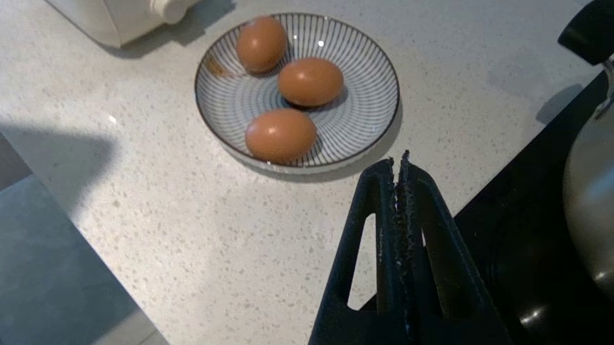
Estimate the real-world distance between the spot at pixel (580,232) and the spot at pixel (167,84). (in centimeters) Answer in a sentence.
Answer: It comes to 37.9 centimeters.
How far would I have to move to get from the spot at pixel (598,233) to the spot at pixel (138,95) in a straight line (centimeters)? Tell me briefly.
Answer: approx 40.0 centimeters
Please determine how far apart the spot at pixel (317,239) and the spot at pixel (559,4) are. (in centimeters) Tell me briefly.
Answer: roughly 43.0 centimeters
How far off is the spot at pixel (559,4) from whoever took this picture (centimeters)? Tell me briefly.
Answer: Roughly 53.6 centimeters from the viewpoint.
